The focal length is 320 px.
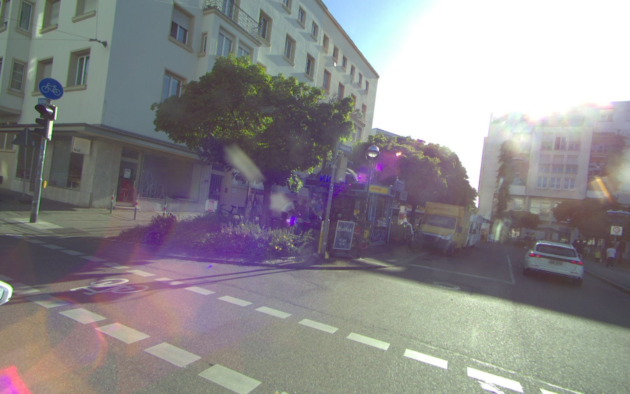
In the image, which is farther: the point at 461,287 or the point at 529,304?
the point at 461,287

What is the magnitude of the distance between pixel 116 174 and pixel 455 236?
1693 cm

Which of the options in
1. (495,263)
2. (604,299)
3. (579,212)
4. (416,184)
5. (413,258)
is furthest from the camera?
(579,212)

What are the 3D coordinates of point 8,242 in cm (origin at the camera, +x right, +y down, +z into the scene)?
(-649, 74, 683)

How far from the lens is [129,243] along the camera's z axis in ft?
26.7

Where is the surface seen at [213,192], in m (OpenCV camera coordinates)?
(-6.39, -0.79, 20.03)

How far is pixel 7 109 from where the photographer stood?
17.5 meters

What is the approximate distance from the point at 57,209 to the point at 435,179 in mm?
18725

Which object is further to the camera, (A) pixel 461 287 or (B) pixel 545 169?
(B) pixel 545 169

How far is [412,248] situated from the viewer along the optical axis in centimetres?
1554

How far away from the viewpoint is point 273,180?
32.0 ft

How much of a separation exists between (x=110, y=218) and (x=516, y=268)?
1784 centimetres

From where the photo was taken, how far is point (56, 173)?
15.9m

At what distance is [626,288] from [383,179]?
11.4 m

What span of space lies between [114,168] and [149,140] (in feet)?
6.34

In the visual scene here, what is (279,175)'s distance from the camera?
951cm

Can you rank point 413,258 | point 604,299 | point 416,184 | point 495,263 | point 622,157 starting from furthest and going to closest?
point 622,157, point 416,184, point 495,263, point 413,258, point 604,299

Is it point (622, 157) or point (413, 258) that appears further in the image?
point (622, 157)

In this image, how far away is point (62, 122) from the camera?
1547cm

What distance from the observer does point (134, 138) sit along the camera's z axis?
45.8 feet

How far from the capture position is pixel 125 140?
13.7 meters

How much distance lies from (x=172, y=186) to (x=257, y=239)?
46.4 ft

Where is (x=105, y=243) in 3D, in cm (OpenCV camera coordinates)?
(-522, 90, 799)
